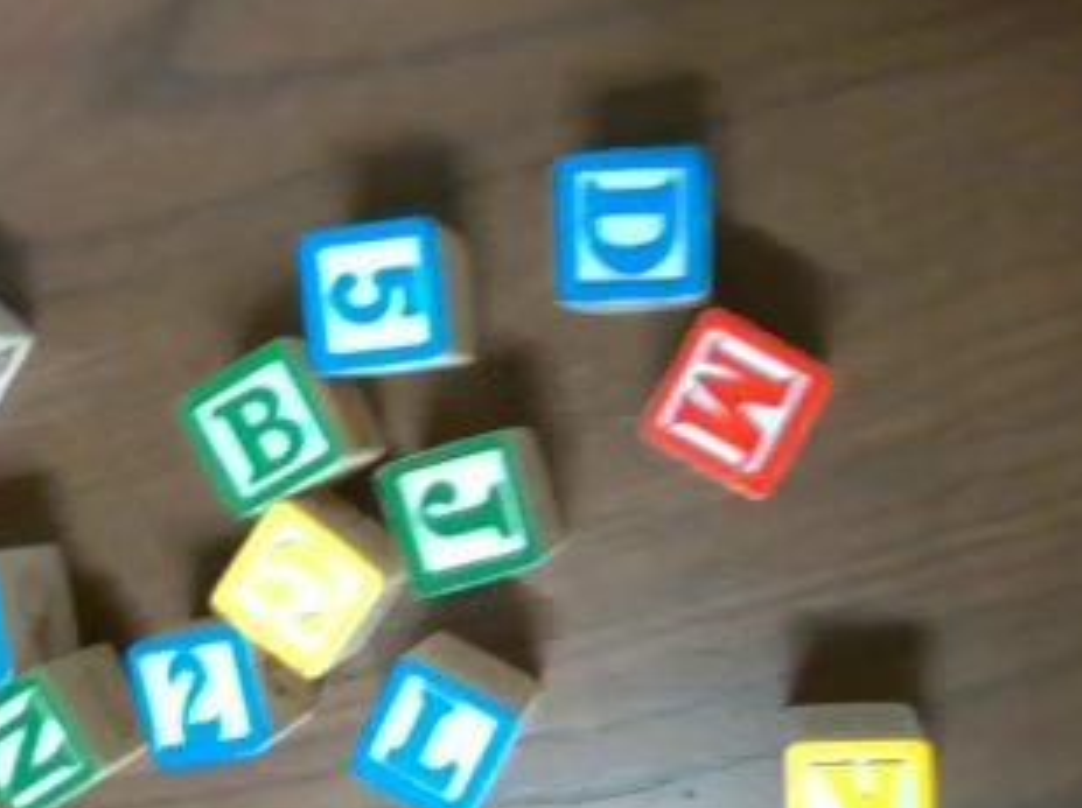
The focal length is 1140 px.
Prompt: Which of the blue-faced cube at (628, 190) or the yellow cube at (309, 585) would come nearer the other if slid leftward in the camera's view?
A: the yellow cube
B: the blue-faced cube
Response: B: the blue-faced cube

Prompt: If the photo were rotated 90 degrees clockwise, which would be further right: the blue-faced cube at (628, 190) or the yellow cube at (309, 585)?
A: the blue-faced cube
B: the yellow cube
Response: A: the blue-faced cube

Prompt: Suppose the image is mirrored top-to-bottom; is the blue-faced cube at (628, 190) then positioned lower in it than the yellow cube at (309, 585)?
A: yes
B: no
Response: A: yes

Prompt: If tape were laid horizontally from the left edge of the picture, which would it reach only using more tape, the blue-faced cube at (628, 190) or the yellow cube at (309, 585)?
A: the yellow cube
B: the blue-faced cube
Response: B: the blue-faced cube

